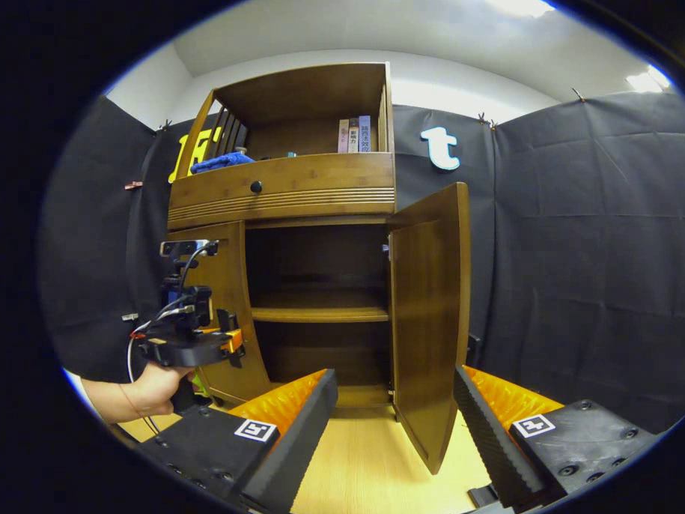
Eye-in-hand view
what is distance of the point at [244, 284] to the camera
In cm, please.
49
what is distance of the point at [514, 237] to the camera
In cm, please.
90
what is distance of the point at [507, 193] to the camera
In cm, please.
93
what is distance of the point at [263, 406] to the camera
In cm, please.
10
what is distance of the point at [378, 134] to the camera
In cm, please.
72
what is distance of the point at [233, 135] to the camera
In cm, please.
76
